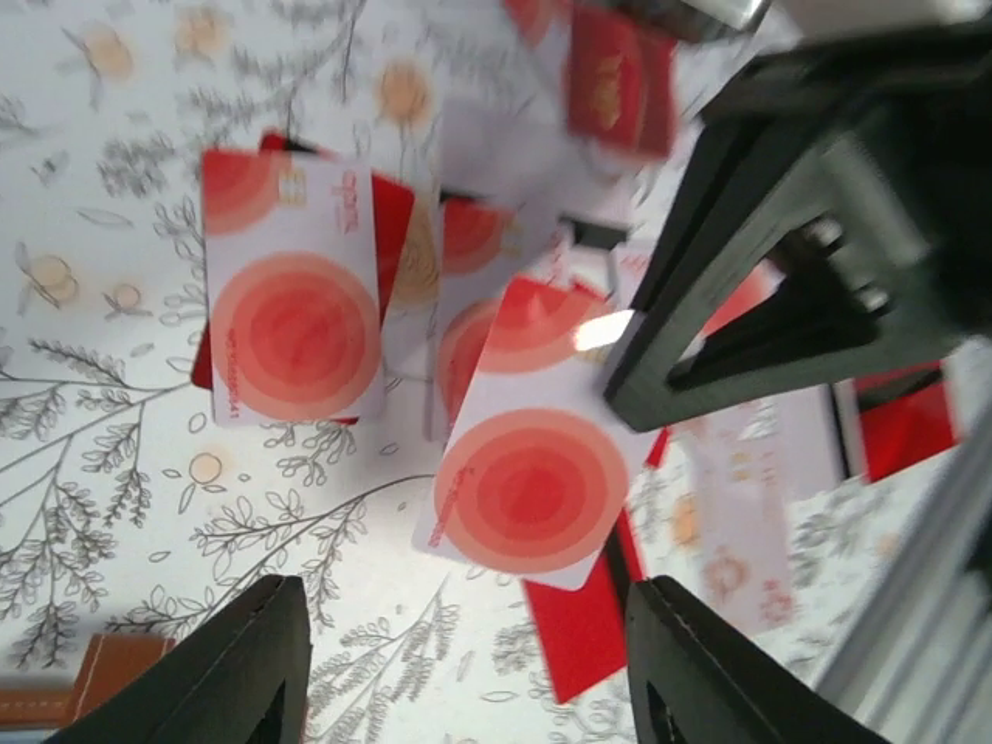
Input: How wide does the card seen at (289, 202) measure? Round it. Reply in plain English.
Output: Measured across, the card seen at (289, 202) comes to 5 centimeters.
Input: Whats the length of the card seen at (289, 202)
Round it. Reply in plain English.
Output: The real-world length of the card seen at (289, 202) comes to approximately 9 centimeters.
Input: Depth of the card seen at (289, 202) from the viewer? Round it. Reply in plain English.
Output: The card seen at (289, 202) sits 21 centimeters from the camera.
